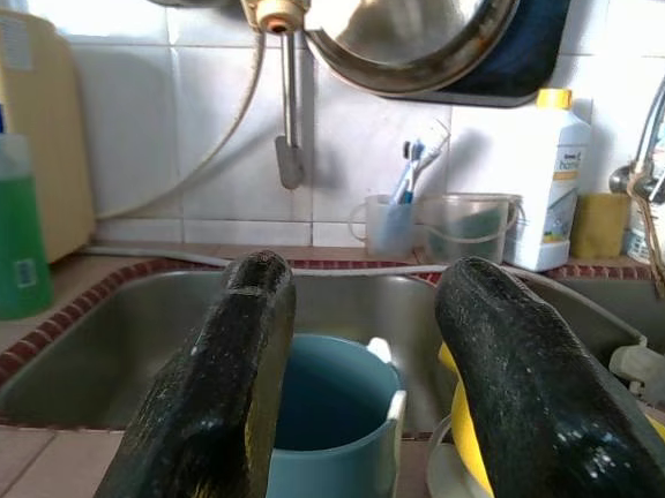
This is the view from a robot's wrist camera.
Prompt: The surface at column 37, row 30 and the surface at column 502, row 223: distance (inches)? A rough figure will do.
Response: Best guess: 23in.

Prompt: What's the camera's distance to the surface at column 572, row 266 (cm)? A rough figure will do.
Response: The depth is 63cm.

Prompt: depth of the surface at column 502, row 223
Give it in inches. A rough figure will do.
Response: 23in, roughly.

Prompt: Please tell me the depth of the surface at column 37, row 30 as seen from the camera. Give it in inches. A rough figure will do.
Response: The camera is 20in from the surface at column 37, row 30.

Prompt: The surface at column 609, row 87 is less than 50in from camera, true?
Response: Yes.

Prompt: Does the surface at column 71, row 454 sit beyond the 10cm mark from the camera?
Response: Yes.

